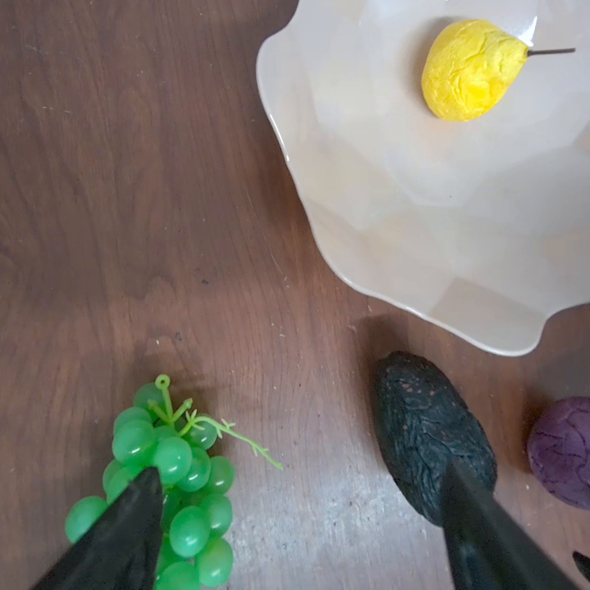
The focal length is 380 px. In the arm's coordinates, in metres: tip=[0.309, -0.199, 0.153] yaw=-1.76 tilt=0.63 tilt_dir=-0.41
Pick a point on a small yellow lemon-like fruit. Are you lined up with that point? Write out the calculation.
Small yellow lemon-like fruit: at (475, 60)
Where the gripper would land if lowered straight down: (262, 391)
Offset right in the picture ≈ 0.118 m
Offset up in the picture ≈ 0.180 m
Picture right, in the arm's axes = (cos(yaw), sin(yaw)) = (cos(-1.76), sin(-1.76)) = (-0.188, -0.982)
Picture up, in the arm's axes = (-sin(yaw), cos(yaw)) = (0.982, -0.188)
Move = offset right * picture right + offset up * picture up = 0.118 * (-0.188, -0.982) + 0.180 * (0.982, -0.188) = (0.155, -0.150) m
Target = tip + move = (0.309, -0.199) + (0.155, -0.150) = (0.464, -0.349) m
Distance to move = sqrt(0.155^2 + (-0.150)^2) = 0.216 m
Lined up (within 0.02 m)? 0.216 >= 0.02, so no
